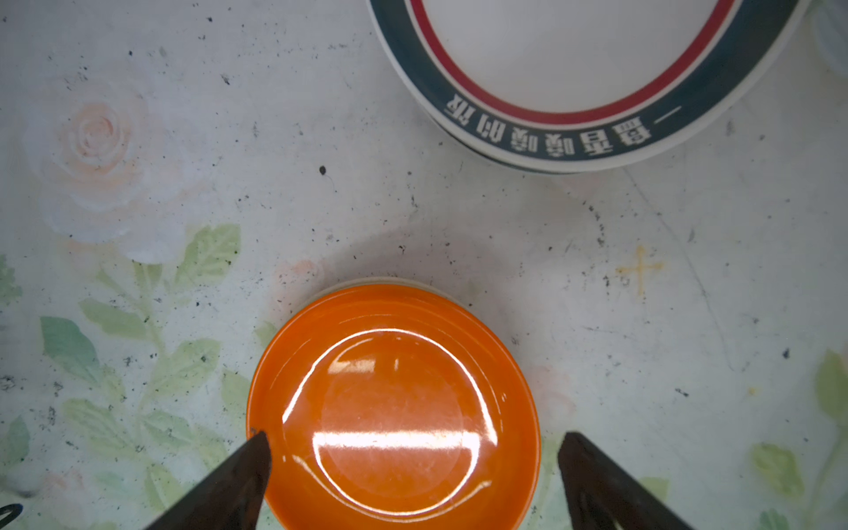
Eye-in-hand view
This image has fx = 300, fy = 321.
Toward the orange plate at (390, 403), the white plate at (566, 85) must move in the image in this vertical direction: down.
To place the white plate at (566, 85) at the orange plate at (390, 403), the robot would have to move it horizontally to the left in the image.
